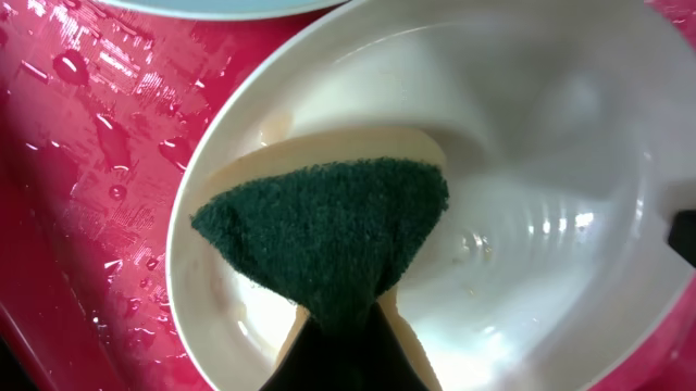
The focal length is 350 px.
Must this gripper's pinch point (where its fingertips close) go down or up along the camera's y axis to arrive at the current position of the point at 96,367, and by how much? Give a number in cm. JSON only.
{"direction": "down", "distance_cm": 3.2}

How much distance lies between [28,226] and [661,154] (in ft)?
0.68

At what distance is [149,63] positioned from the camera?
0.10 metres

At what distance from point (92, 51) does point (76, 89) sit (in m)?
0.01

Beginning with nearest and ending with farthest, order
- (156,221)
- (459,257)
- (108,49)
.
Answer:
(108,49), (156,221), (459,257)

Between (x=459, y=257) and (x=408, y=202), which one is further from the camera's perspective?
(x=459, y=257)

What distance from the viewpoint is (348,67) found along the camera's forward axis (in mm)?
103

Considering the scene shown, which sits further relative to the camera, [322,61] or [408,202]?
[322,61]

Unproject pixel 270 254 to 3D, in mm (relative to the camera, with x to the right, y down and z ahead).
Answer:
(-17, 13, 77)

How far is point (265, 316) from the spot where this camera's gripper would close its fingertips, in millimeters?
50

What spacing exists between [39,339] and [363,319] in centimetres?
11.5

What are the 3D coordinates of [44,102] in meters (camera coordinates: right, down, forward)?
(-0.085, -0.026, 0.098)

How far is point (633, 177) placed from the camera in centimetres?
12.8

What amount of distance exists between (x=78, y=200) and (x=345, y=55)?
0.310ft

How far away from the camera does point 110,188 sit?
0.11 meters

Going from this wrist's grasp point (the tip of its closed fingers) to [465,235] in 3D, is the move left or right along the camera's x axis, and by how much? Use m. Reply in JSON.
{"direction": "right", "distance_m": 0.045}

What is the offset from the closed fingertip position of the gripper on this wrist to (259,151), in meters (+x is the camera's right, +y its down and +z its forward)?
(-0.026, -0.047, 0.011)

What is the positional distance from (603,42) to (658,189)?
61 millimetres

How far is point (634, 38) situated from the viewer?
0.334 feet

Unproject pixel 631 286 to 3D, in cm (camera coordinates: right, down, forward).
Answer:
(11.6, 3.7, 14.3)

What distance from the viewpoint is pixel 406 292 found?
13.9 centimetres

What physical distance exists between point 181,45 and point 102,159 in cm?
4.3

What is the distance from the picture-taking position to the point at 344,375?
7.6cm

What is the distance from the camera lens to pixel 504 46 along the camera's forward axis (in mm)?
104

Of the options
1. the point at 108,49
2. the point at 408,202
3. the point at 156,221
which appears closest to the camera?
the point at 408,202

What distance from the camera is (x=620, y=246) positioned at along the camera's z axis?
0.463 feet
